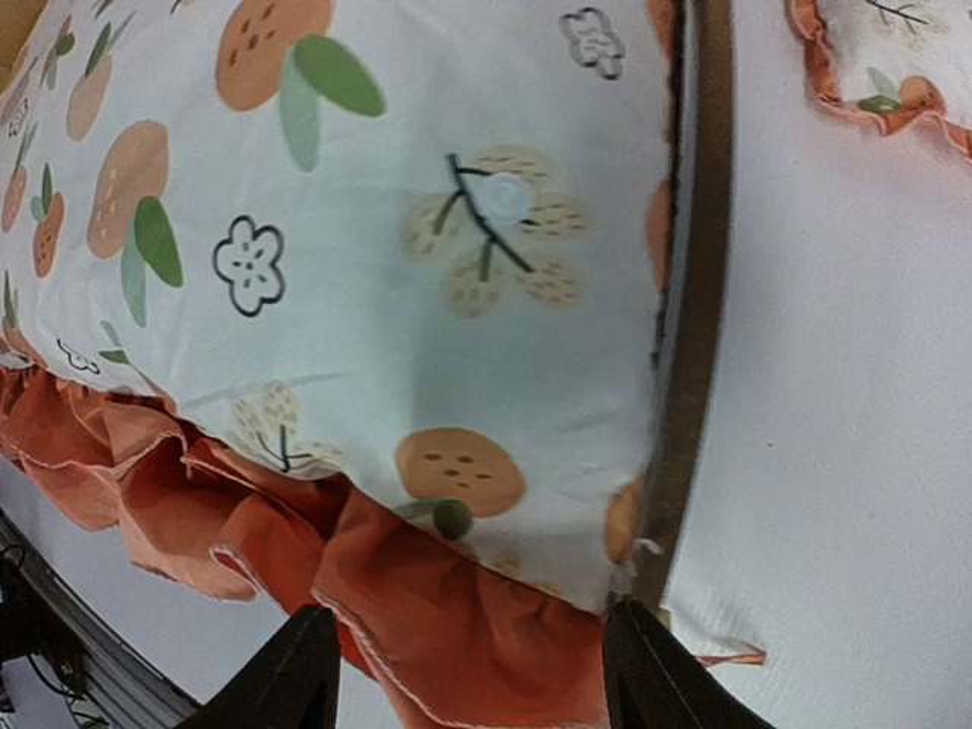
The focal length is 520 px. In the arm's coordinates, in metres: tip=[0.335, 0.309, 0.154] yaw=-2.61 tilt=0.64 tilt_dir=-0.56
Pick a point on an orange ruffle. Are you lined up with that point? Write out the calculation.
Orange ruffle: at (467, 646)
Where the gripper would land, going straight down: (531, 562)
Error right in the image ≈ -0.017 m
Error up in the image ≈ -0.025 m
Image right, in the arm's axes = (cos(yaw), sin(yaw)) = (cos(-2.61), sin(-2.61)) = (-0.862, -0.507)
Image up, in the arm's axes = (-sin(yaw), cos(yaw)) = (0.507, -0.862)
Move = error right × image right + error up × image up = -0.017 × (-0.862, -0.507) + (-0.025) × (0.507, -0.862) = (0.002, 0.030) m
Goal = tip + move = (0.335, 0.309) + (0.002, 0.030) = (0.337, 0.339) m
Distance to move = √(0.002² + 0.030²) = 0.030 m
Lined up (within 0.02 m)? 0.030 ≥ 0.02, so no
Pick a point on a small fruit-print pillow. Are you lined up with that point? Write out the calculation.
Small fruit-print pillow: at (883, 75)
Where the gripper would land, going straight down: (531, 562)
Error right in the image ≈ 0.168 m
Error up in the image ≈ 0.193 m
Image right, in the arm's axes = (cos(yaw), sin(yaw)) = (cos(-2.61), sin(-2.61)) = (-0.862, -0.507)
Image up, in the arm's axes = (-sin(yaw), cos(yaw)) = (0.507, -0.862)
Move = error right × image right + error up × image up = 0.168 × (-0.862, -0.507) + 0.193 × (0.507, -0.862) = (-0.047, -0.252) m
Goal = tip + move = (0.335, 0.309) + (-0.047, -0.252) = (0.288, 0.057) m
Distance to move = √((-0.047)² + (-0.252)²) = 0.256 m
Lined up (within 0.02 m)? 0.256 ≥ 0.02, so no
